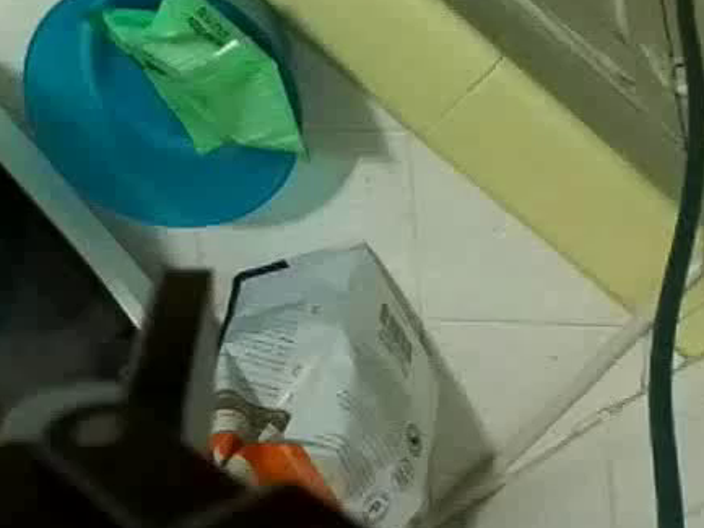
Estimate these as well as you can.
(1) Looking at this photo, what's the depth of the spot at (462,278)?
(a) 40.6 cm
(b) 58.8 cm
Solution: b
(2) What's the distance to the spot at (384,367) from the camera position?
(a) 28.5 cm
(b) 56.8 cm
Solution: b
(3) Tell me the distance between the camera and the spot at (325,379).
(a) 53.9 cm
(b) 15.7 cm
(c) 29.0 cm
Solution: a
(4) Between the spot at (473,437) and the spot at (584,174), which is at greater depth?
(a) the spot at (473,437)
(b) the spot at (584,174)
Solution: a
